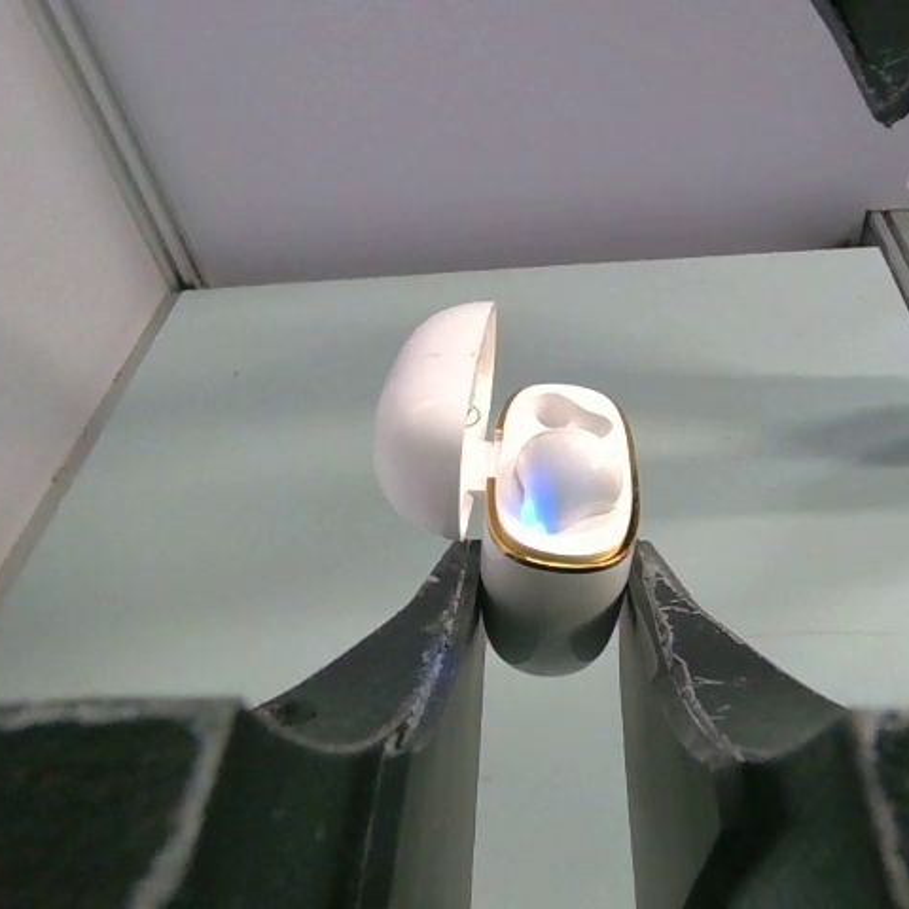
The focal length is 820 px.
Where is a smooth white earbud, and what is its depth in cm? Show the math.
Location: (567, 468)
Edge pixels: (520, 484), (620, 474)
Span in the image = sqrt((620 - 520)^2 + (484 - 474)^2) = 100 px
True span: about 1.5 cm
Depth = focal length * true span / span in the image = 820 * 1.5 / 100 = 12.3 cm
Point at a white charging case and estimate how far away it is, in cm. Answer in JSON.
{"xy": [555, 569], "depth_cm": 11.1}
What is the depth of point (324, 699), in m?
0.077
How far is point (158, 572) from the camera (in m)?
0.581
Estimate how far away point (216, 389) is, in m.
0.719
